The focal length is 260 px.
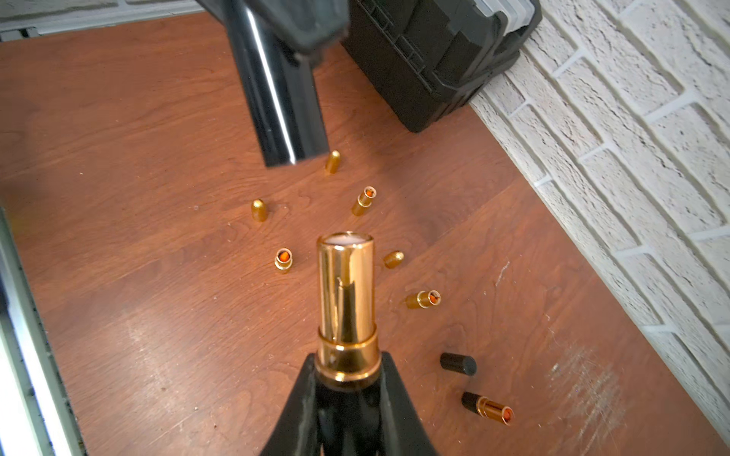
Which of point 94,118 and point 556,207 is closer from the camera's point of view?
point 94,118

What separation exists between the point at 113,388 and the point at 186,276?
0.114 metres

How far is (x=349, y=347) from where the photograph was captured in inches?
2.74

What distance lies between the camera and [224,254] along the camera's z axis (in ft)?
1.044

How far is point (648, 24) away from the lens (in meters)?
0.331

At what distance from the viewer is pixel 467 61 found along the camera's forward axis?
1.090 feet

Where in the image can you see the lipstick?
(346, 292)

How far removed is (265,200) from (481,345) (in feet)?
1.186

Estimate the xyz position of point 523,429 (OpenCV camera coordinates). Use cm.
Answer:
(22.9, 25.9, 34.6)

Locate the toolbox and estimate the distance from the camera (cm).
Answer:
[426, 59], 35.7 cm

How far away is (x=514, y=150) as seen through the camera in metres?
0.527

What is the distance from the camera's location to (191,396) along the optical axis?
267 millimetres

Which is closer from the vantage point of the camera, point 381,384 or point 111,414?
point 381,384

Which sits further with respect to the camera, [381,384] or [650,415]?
[650,415]

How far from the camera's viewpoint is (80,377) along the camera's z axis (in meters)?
0.250

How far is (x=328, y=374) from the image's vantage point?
72 millimetres

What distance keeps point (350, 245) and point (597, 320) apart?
0.572 meters

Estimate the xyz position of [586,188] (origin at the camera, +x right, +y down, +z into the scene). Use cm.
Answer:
(41.5, -6.1, 45.7)

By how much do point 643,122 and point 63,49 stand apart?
2.695 feet
